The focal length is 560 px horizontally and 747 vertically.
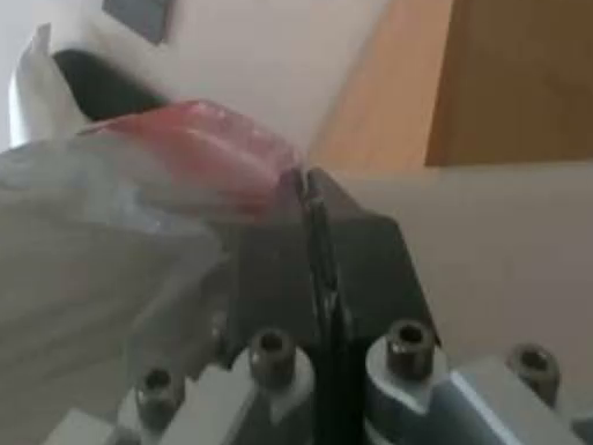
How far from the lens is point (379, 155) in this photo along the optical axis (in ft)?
1.34

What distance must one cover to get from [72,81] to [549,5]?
65.3 cm

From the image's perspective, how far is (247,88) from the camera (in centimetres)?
73.7

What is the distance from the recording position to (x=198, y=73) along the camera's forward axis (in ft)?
2.48

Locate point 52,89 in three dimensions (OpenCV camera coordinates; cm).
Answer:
(-36.3, -14.8, 79.9)

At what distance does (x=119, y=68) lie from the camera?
804mm

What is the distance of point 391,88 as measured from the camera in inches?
17.77

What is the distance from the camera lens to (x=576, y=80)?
39.7 centimetres

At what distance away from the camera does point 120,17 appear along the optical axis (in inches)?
29.15

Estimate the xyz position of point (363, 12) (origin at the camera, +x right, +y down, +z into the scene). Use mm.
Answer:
(71, -172, 607)

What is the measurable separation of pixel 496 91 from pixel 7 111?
0.85 meters

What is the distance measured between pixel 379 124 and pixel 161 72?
434mm

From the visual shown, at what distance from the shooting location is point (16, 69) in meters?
0.78

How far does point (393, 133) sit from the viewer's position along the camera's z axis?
39.6 centimetres

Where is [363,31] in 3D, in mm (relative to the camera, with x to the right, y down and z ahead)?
(73, -160, 624)
